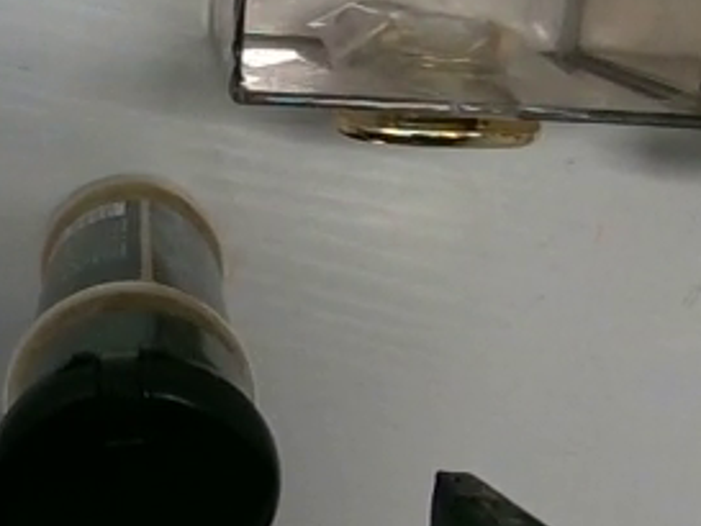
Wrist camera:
**Question:** Where in the image can you see the bottle?
**Answer:** (129, 460)

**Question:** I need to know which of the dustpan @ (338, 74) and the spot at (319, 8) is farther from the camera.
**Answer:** I don't see the dustpan anywhere in the frame.

